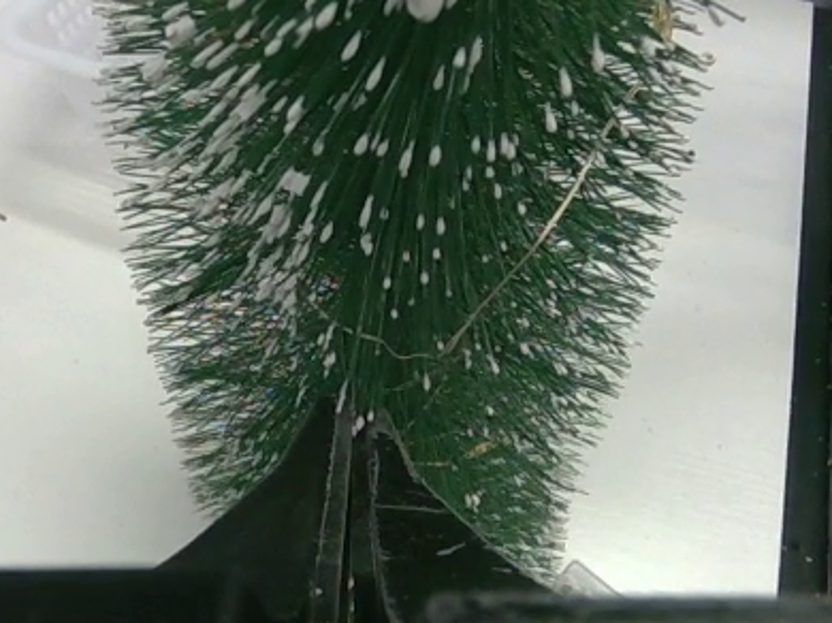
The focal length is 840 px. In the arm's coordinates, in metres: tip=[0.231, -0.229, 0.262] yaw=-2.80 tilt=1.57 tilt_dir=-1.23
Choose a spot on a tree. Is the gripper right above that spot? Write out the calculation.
Tree: pixel (406, 101)
Spot straight below the gripper: (348, 428)
Offset right in the image: about 0.011 m
Offset up in the image: about 0.017 m
Image right, in the arm's axes = (cos(yaw), sin(yaw)) = (cos(-2.80), sin(-2.80)) = (-0.942, -0.335)
Image up, in the arm's axes = (-sin(yaw), cos(yaw)) = (0.335, -0.942)
Move = offset right * image right + offset up * image up = 0.011 * (-0.942, -0.335) + 0.017 * (0.335, -0.942) = (-0.005, -0.020) m
New position = tip + move = (0.231, -0.229) + (-0.005, -0.020) = (0.226, -0.249) m
Length of the move = sqrt((-0.005)^2 + (-0.020)^2) = 0.021 m
Lined up (within 0.02 m)? 0.021 >= 0.02, so no
